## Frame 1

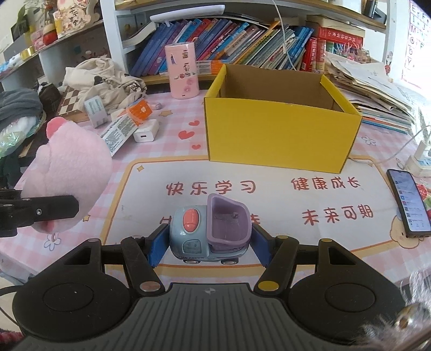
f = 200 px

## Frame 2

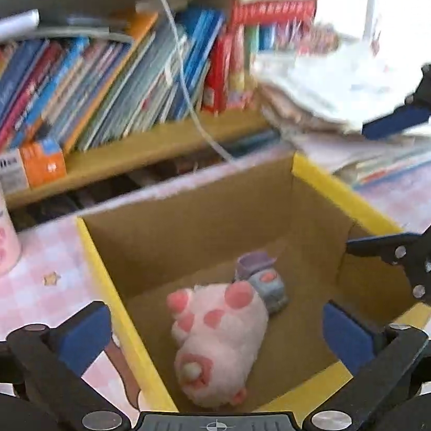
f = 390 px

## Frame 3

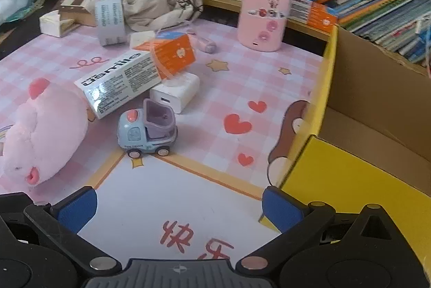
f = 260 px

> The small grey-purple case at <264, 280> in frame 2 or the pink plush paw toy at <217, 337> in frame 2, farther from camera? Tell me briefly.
The farther one is the small grey-purple case.
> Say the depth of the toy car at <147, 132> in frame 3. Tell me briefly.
I'd say 25.0 centimeters.
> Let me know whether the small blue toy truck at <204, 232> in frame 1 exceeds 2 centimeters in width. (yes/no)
Yes.
